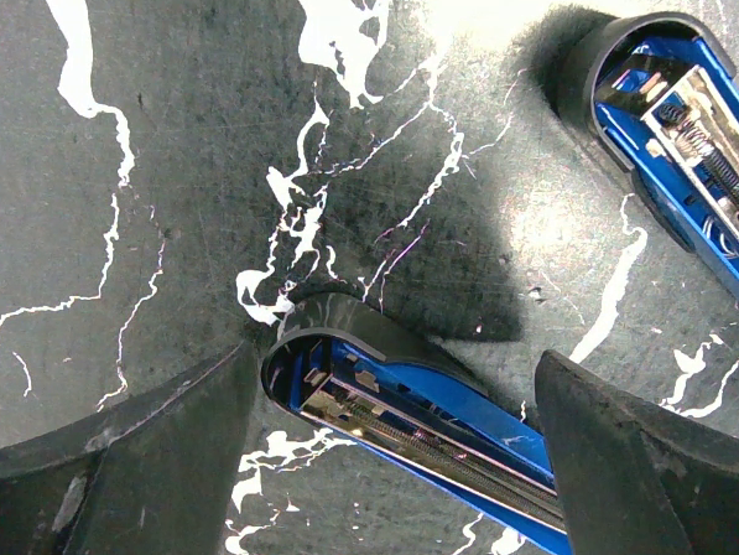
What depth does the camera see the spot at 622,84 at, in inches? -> It's 4.1in away.
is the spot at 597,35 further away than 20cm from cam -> no
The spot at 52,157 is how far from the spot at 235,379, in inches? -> They're about 2.6in apart.
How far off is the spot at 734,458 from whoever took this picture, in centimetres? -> Estimated at 6.9cm.
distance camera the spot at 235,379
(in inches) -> Its depth is about 5.2in.
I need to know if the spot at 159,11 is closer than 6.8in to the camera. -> yes
